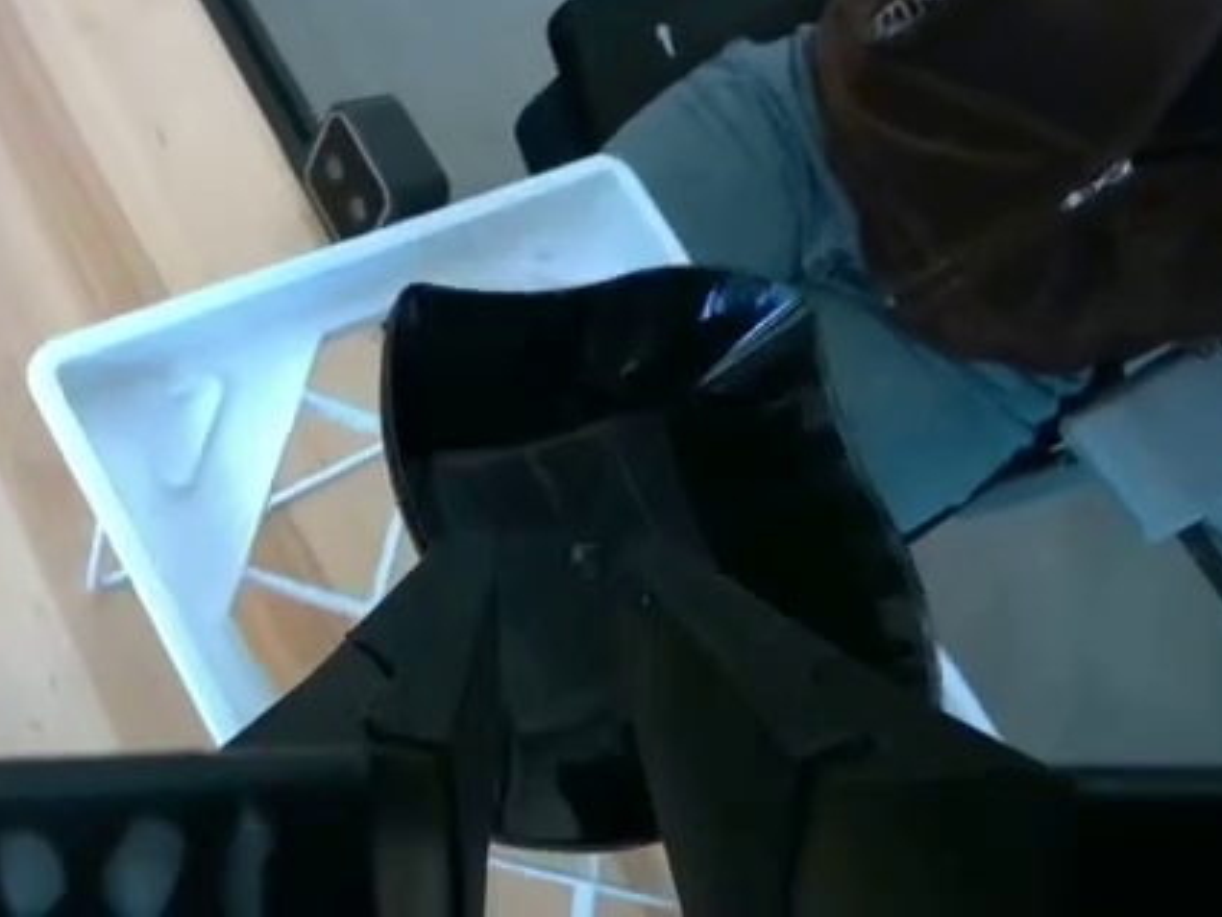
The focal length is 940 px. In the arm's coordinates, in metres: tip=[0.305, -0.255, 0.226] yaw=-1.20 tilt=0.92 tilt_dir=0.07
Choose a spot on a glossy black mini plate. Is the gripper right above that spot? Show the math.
Glossy black mini plate: at (629, 428)
Where the gripper would land: (269, 791)
Offset right in the picture ≈ 0.038 m
Offset up in the picture ≈ 0.052 m
Picture right, in the arm's axes = (cos(yaw), sin(yaw)) = (cos(-1.20), sin(-1.20)) = (0.362, -0.932)
Picture up, in the arm's axes = (-sin(yaw), cos(yaw)) = (0.932, 0.362)
Move = offset right × picture right + offset up × picture up = 0.038 × (0.362, -0.932) + 0.052 × (0.932, 0.362) = (0.062, -0.017) m
New position = tip + move = (0.305, -0.255) + (0.062, -0.017) = (0.367, -0.272) m
Distance to move = √(0.062² + (-0.017)²) = 0.064 m
Lined up (within 0.02 m)? 0.064 ≥ 0.02, so no
